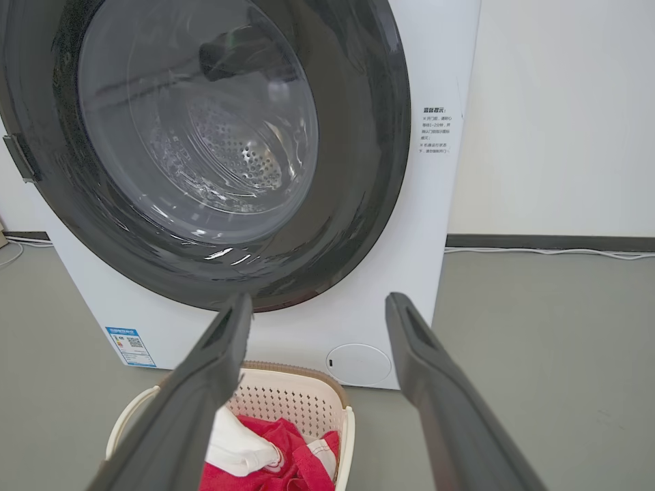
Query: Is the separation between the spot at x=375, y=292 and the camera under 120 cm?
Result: yes
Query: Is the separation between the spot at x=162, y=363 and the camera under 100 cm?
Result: yes
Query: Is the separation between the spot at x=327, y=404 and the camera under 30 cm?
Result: no
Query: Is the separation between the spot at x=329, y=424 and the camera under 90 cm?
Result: yes
